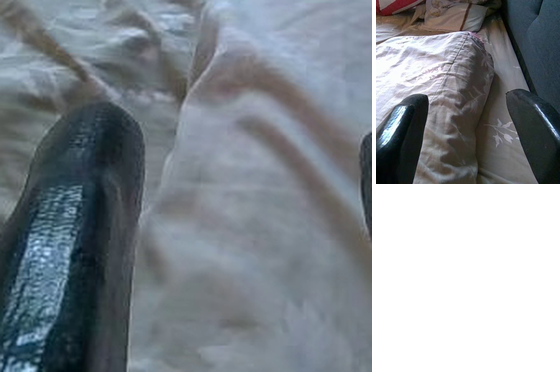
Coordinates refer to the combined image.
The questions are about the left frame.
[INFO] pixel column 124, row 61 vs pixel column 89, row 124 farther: Pixel column 124, row 61.
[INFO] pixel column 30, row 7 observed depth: 474 mm.
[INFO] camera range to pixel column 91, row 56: 439 mm.
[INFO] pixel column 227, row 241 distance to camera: 278 mm.
